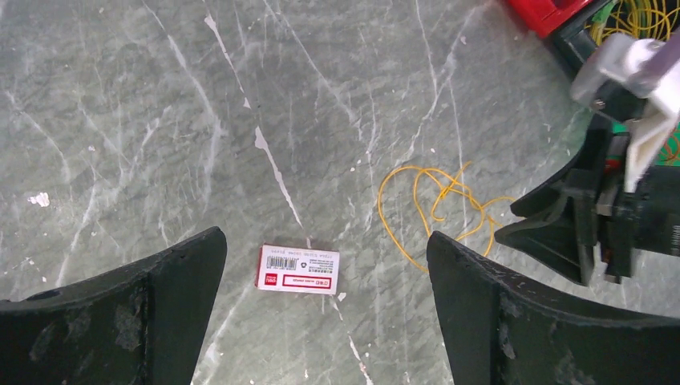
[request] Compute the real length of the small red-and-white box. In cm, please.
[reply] 7.0
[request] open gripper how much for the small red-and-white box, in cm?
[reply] 3.6
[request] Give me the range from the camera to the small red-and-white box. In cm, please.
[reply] 30.1
